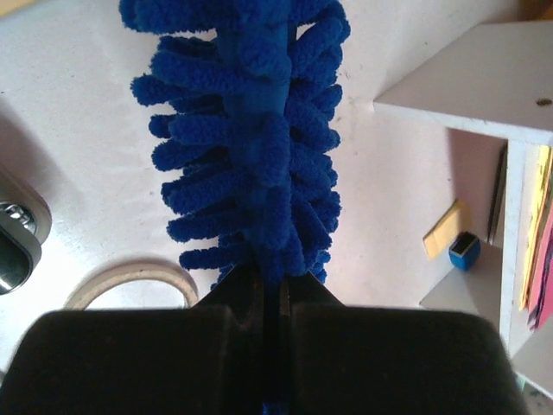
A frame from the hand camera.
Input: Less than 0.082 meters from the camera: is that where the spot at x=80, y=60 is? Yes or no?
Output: no
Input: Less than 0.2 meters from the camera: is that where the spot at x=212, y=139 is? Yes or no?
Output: yes
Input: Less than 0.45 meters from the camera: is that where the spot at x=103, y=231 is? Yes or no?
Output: yes
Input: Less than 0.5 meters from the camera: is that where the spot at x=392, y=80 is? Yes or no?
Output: yes
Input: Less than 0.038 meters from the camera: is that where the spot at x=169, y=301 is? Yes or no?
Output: no
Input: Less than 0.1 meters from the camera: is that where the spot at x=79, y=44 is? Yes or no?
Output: no
